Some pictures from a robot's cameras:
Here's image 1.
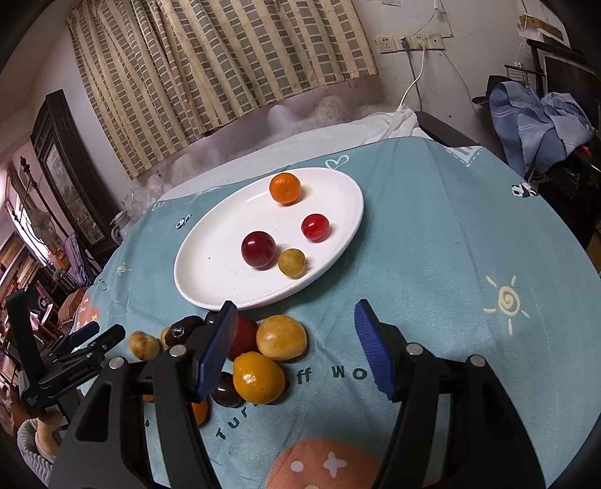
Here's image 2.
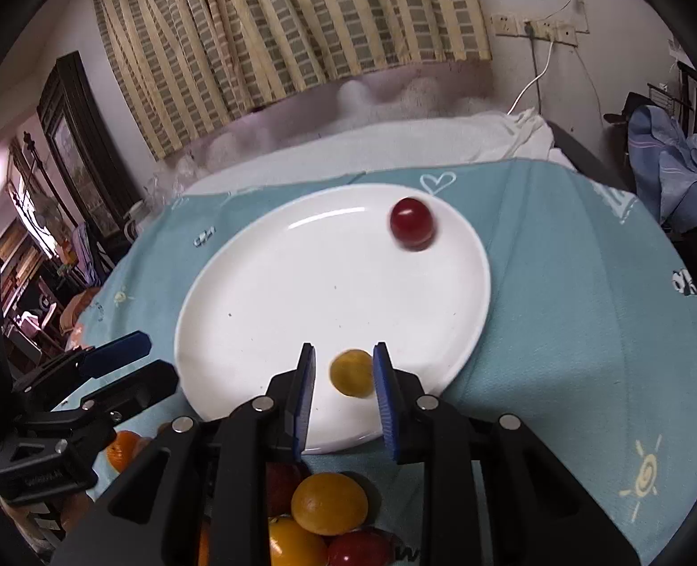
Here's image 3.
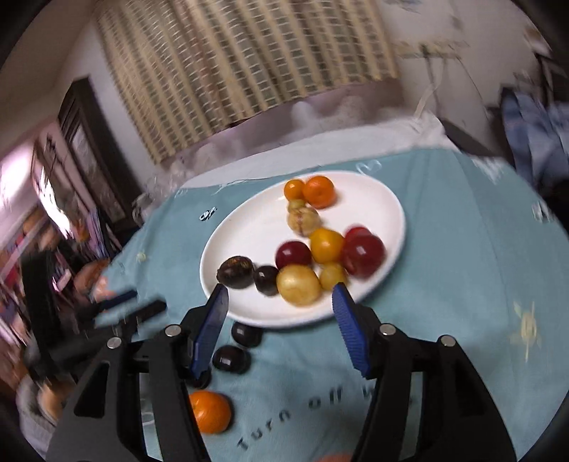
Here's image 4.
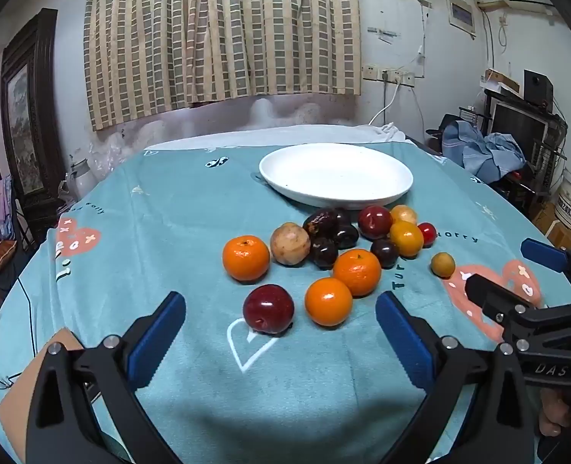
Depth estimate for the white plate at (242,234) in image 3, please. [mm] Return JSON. {"result_mm": 333}
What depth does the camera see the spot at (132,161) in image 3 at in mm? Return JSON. {"result_mm": 1340}
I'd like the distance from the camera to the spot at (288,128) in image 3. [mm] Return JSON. {"result_mm": 1018}
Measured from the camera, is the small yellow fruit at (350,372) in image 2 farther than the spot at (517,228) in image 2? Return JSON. {"result": false}
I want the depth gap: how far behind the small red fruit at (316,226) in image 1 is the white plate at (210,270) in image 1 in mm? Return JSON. {"result_mm": 45}
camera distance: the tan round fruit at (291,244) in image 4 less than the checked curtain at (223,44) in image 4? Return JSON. {"result": true}
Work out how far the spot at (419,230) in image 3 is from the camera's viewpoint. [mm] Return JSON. {"result_mm": 203}
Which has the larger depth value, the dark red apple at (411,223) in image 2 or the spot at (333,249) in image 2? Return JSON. {"result": "spot at (333,249) in image 2"}
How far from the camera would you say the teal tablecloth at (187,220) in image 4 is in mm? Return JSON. {"result_mm": 309}
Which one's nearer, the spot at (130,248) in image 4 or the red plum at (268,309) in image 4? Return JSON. {"result": "red plum at (268,309) in image 4"}
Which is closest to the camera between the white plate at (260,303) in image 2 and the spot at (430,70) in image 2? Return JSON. {"result": "white plate at (260,303) in image 2"}
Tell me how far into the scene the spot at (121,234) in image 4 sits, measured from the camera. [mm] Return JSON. {"result_mm": 278}
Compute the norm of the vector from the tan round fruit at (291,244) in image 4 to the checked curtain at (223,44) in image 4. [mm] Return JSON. {"result_mm": 1006}
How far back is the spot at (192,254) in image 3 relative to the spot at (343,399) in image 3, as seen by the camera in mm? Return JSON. {"result_mm": 238}
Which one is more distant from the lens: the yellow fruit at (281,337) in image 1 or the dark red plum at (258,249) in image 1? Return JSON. {"result": "dark red plum"}
